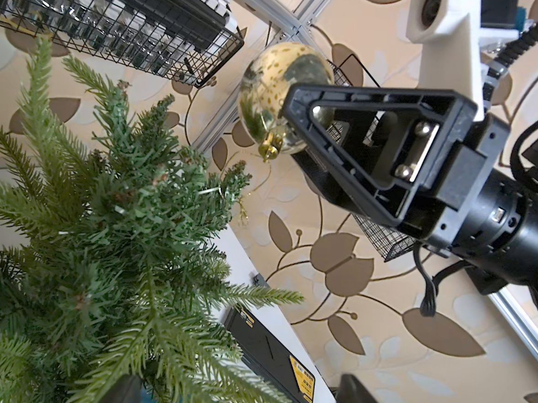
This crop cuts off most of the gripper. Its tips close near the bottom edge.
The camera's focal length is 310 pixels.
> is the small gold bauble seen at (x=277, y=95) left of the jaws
no
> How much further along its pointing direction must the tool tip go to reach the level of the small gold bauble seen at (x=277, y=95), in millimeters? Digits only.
121
